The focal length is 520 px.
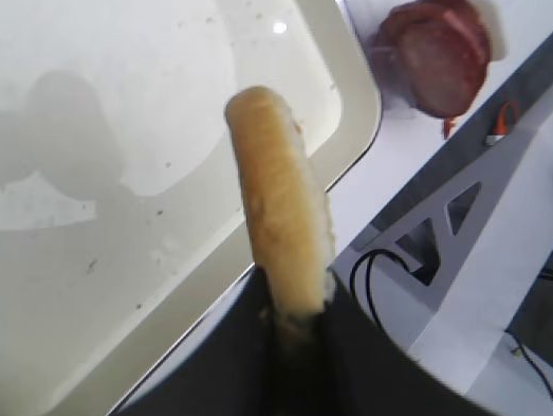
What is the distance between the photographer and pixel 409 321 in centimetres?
52.0

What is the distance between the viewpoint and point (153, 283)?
0.879 ft

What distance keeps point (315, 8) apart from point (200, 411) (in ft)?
0.79

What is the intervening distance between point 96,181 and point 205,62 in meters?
0.08

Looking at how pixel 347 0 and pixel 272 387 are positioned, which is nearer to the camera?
pixel 272 387

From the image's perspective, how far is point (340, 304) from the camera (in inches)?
3.84

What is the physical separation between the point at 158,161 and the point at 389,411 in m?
0.21

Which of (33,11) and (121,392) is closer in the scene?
(33,11)

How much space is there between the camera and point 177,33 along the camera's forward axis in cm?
24.1

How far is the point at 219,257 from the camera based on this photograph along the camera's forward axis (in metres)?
0.28

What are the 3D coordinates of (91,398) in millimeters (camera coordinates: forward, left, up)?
(252, 87, -89)

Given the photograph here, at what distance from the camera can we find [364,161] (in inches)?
12.91

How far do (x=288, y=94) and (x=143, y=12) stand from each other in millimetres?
88

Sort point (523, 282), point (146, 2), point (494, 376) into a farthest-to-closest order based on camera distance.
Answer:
point (494, 376) > point (523, 282) > point (146, 2)

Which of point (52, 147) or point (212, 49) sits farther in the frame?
point (212, 49)

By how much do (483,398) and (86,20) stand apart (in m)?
0.56

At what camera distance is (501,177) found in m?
0.42

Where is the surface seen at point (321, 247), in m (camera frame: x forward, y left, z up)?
(0.105, -0.009, -0.008)

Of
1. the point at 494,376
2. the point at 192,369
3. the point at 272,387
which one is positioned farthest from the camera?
the point at 494,376

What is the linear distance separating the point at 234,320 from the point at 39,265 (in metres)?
0.17

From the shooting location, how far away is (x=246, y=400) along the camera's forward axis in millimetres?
69

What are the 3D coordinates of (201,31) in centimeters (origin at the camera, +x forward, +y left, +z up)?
(24.7, 3.6, 8.5)

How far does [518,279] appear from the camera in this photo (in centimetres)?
49.4
